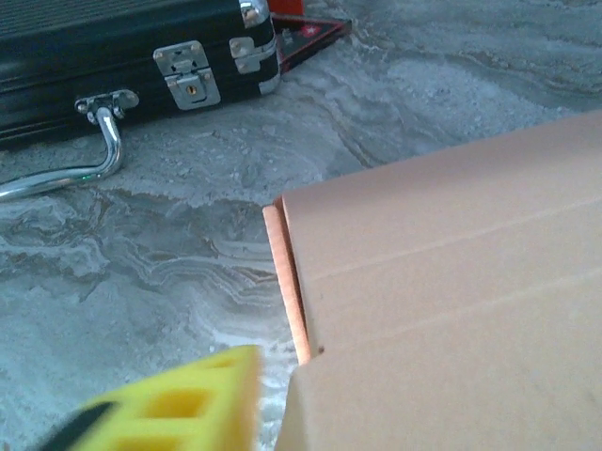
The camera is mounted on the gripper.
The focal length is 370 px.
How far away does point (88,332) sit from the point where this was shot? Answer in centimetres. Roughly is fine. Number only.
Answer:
17
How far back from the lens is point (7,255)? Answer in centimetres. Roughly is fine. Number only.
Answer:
20
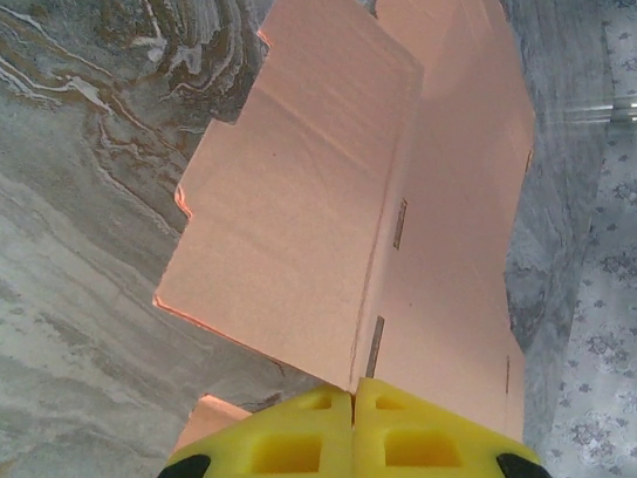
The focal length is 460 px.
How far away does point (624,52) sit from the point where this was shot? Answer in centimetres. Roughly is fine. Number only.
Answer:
60
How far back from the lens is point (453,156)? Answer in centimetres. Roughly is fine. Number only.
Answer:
21
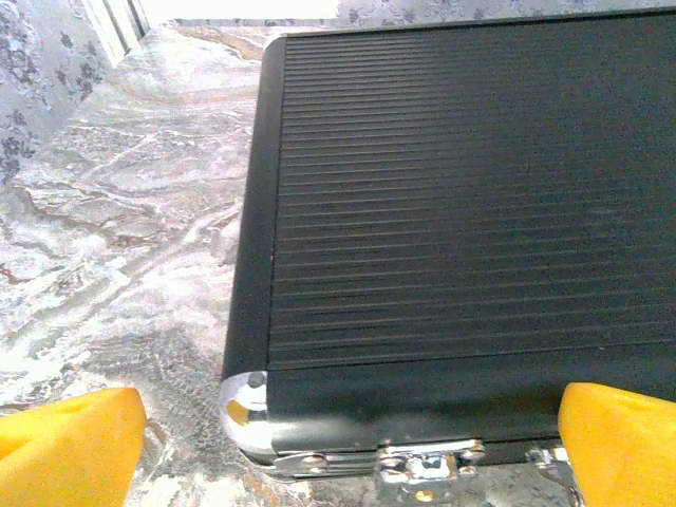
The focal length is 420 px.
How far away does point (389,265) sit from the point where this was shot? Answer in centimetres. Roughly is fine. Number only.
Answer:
12
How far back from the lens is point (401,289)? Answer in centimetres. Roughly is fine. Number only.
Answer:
11
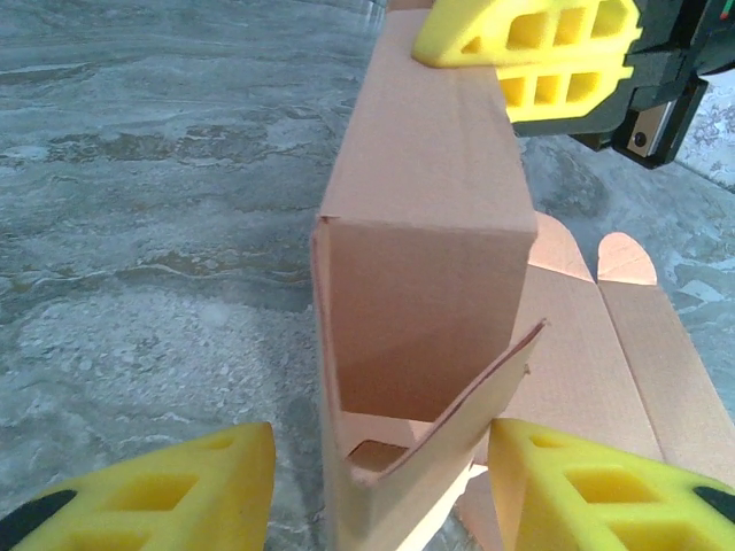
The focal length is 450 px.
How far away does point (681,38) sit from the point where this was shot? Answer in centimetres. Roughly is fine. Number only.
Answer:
14
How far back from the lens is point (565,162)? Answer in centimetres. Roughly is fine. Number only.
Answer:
39
